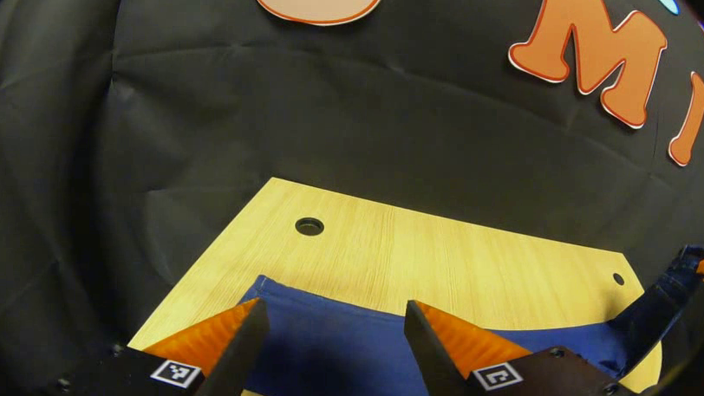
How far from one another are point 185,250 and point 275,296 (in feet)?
1.59

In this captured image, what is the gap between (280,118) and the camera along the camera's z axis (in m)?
0.49

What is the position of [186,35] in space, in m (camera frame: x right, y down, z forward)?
(-0.306, -0.348, 0.367)

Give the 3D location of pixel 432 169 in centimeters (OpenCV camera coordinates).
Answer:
(16.1, -6.4, 53.6)

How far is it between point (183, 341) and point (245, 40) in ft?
1.63

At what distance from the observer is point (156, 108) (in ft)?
1.51

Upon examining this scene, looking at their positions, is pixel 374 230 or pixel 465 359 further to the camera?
pixel 374 230

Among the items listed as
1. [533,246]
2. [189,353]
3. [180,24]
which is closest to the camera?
[189,353]

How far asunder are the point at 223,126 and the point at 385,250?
1.428 ft

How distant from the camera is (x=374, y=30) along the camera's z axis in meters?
0.37

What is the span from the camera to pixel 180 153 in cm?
54.6

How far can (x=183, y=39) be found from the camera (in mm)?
372

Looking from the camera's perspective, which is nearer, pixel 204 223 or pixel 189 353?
pixel 189 353

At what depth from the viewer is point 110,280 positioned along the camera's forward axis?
511 millimetres

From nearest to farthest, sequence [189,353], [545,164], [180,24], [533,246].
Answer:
[189,353] → [180,24] → [545,164] → [533,246]

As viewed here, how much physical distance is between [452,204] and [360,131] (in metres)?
0.28

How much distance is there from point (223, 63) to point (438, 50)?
379 mm

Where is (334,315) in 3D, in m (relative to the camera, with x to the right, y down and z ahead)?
(-0.024, 0.195, 0.371)

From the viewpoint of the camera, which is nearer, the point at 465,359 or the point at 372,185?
the point at 465,359

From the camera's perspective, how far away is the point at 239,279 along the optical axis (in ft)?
1.30

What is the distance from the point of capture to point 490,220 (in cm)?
61.5

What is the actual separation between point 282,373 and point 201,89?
1.847ft

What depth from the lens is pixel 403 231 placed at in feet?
1.91
